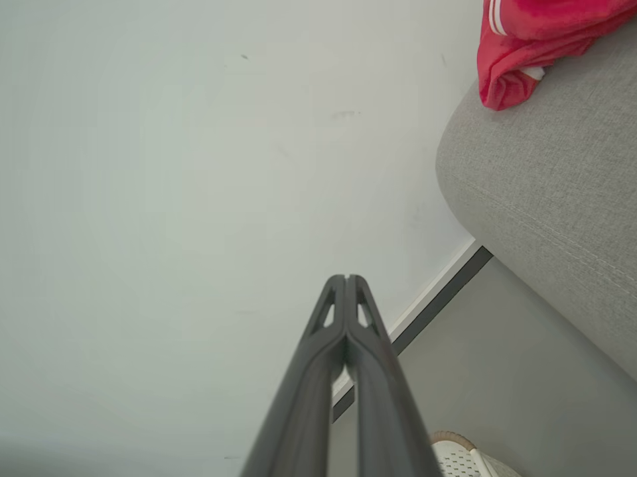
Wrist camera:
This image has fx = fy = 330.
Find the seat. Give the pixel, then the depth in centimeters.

x=624, y=193, 17.0 cm

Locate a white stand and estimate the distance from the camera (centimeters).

The camera can't see the white stand from here.

